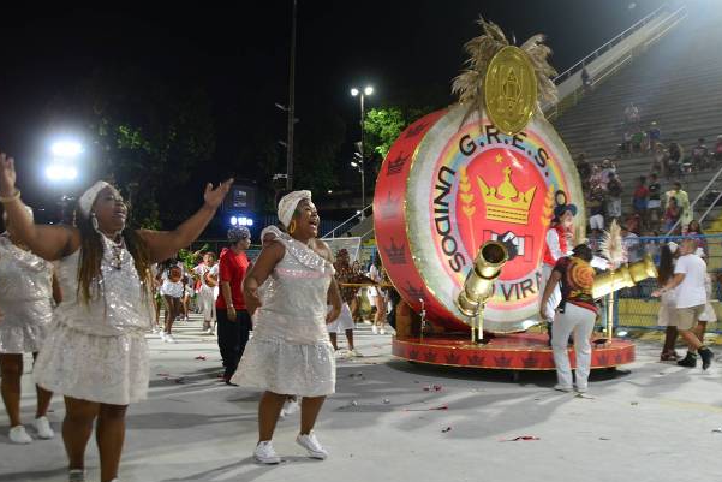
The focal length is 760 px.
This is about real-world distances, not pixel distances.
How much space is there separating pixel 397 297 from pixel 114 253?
23.5ft

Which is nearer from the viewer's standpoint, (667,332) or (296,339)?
(296,339)

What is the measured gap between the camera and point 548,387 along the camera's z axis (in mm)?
7872

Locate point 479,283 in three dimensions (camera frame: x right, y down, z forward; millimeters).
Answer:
(1335, 471, 8497)

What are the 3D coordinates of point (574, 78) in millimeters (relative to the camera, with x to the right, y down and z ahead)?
(8168, -6194, 28863)

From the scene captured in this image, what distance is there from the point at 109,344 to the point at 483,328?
237 inches

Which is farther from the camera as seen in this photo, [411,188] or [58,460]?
[411,188]

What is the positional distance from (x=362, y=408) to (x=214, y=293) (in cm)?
946

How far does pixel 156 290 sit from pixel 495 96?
32.8ft

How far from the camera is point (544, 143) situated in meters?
10.3

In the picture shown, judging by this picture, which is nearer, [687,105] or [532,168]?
[532,168]

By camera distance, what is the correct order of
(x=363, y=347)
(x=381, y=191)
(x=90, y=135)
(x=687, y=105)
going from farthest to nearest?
(x=90, y=135) → (x=687, y=105) → (x=363, y=347) → (x=381, y=191)

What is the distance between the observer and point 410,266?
8818 mm

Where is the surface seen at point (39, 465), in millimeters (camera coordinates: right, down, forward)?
(-1952, 1364, 4691)

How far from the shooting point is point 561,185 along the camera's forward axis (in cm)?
1042

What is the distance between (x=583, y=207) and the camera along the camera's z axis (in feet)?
34.7

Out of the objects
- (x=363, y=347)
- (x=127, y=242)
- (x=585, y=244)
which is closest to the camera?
(x=127, y=242)

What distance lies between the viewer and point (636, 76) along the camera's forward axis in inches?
1077

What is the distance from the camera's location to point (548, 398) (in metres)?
7.16

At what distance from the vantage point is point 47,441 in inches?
210

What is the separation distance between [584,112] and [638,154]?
5.34 metres

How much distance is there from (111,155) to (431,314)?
22859 mm

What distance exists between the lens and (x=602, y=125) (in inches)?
948
